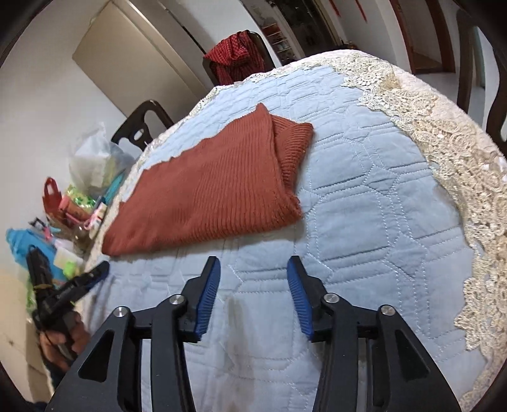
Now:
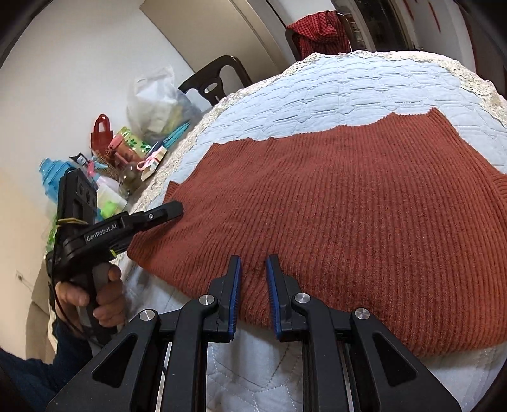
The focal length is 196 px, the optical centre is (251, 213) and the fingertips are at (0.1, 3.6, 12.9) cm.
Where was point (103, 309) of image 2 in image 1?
[77, 343]
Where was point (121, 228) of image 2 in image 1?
[77, 287]
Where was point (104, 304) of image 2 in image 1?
[76, 340]
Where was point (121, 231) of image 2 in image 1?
[77, 288]
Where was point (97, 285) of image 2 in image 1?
[69, 328]
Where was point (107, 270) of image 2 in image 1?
[73, 316]
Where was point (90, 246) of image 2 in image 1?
[60, 302]
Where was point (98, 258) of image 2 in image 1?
[65, 308]
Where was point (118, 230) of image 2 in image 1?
[75, 288]
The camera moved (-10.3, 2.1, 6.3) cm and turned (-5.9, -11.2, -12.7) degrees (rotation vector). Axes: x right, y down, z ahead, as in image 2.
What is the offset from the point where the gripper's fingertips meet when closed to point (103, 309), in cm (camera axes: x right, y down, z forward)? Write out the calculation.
In image 1: (77, 343)
Lens distortion: too large to triangulate
Estimated depth ≈ 14.5 cm
Right of the camera ≈ -15.8 cm
Down from the camera ≈ 10.2 cm
Offset = (right, down, depth) - fingertips = (-15.8, 10.2, 14.5) - (0.1, 3.6, 12.9) = (-15.9, 6.6, 1.6) cm
Between the fingers? no
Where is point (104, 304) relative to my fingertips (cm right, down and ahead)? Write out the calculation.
In image 1: (76, 340)
Lens distortion: too large to triangulate
Estimated depth ≈ 14.8 cm
Right of the camera ≈ -15.8 cm
Down from the camera ≈ 9.7 cm
Offset = (right, down, depth) - fingertips = (-15.8, 9.7, 14.8) - (0.1, 3.6, 12.9) = (-15.9, 6.1, 1.9) cm
Between the fingers? no
